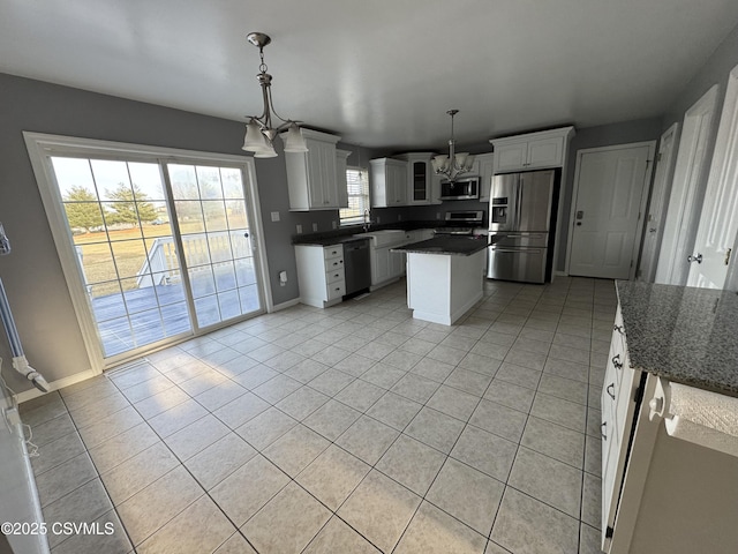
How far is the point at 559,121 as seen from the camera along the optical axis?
4129mm

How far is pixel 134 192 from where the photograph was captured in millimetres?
2865

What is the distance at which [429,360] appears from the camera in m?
2.68

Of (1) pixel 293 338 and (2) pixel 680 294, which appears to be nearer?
(2) pixel 680 294

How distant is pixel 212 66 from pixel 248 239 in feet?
6.47

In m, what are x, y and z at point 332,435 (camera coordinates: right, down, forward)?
(-0.23, 0.99, 1.87)

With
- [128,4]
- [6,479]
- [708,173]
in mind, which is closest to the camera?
[6,479]

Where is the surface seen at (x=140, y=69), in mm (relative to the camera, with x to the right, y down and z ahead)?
(-1677, -1517, 2191)

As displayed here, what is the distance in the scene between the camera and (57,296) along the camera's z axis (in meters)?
2.46

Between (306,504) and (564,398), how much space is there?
1.82 meters

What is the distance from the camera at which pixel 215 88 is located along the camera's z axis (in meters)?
2.59

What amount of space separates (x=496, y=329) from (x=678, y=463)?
2.39 metres

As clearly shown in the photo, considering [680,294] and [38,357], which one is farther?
[38,357]

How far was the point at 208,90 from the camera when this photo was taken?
8.63ft

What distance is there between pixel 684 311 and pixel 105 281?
13.5ft

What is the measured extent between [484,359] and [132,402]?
2886mm

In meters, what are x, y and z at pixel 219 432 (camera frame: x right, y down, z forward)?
(-0.97, 1.01, 1.94)

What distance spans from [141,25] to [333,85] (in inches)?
55.3

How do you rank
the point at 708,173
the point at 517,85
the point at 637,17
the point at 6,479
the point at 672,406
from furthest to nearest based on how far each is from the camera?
1. the point at 517,85
2. the point at 708,173
3. the point at 637,17
4. the point at 6,479
5. the point at 672,406

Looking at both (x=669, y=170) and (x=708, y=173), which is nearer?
(x=708, y=173)

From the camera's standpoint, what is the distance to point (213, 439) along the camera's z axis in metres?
1.88

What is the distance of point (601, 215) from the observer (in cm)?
469

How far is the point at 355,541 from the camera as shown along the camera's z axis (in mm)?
1272
